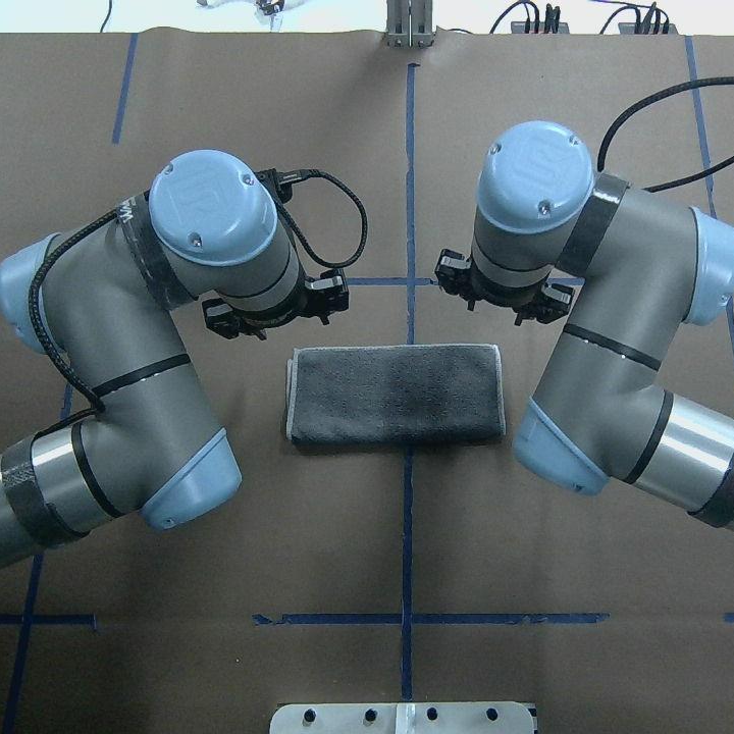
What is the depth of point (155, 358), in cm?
49.3
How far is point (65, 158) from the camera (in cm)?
96.1
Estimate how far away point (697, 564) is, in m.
0.782
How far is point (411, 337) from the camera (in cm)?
86.6
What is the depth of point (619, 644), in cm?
75.0
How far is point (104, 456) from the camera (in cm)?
48.3
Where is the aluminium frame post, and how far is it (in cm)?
(409, 22), 98.9 cm
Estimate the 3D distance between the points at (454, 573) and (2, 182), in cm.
76.9
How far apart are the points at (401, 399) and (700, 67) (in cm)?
66.0
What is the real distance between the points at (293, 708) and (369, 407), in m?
0.323
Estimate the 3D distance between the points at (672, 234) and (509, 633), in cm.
46.4
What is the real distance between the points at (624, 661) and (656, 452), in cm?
35.4
